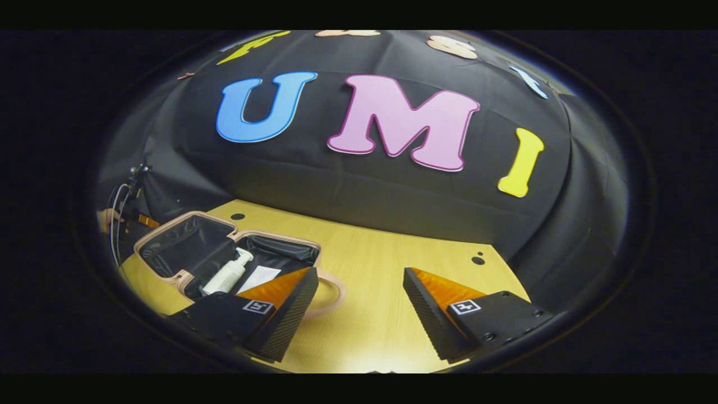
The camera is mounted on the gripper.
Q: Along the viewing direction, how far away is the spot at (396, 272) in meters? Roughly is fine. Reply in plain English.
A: From where the picture was taken, the spot at (396, 272) is about 0.41 m away.
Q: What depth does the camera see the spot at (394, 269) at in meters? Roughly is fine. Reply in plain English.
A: From the lens, the spot at (394, 269) is about 0.42 m away.
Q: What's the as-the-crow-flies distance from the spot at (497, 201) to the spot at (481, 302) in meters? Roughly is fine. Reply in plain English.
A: The distance of the spot at (497, 201) from the spot at (481, 302) is about 0.58 m.
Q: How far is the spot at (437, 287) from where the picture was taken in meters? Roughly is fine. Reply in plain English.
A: The spot at (437, 287) has a depth from the camera of 0.10 m.
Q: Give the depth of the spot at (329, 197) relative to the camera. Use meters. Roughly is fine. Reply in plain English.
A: The spot at (329, 197) is at a depth of 0.52 m.
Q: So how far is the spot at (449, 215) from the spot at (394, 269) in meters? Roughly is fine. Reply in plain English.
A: The 3D distance between the spot at (449, 215) and the spot at (394, 269) comes to 0.28 m.
